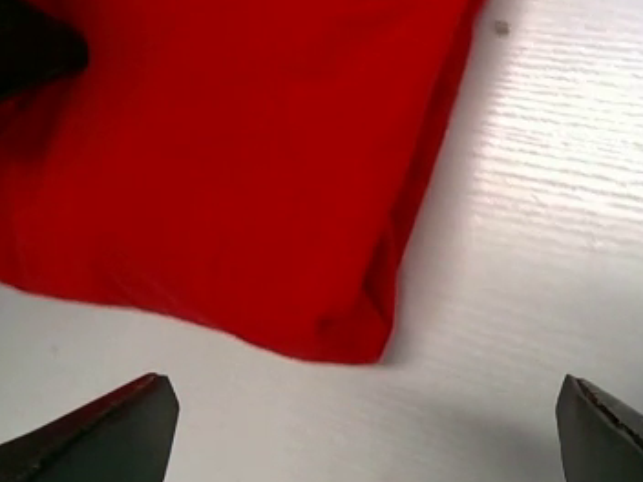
the cloth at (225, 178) lateral side relative to the gripper:
left
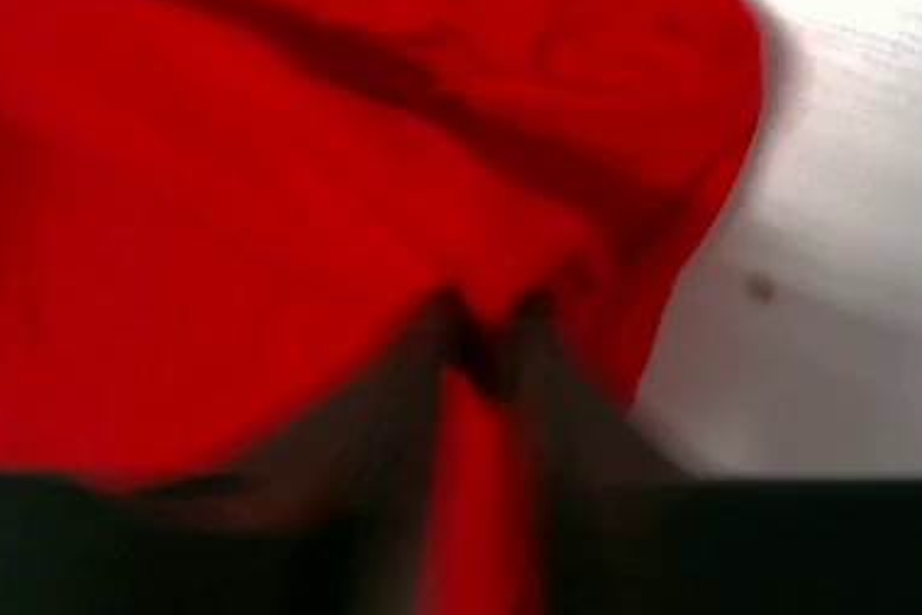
the cloth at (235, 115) lateral side relative to the gripper:
left
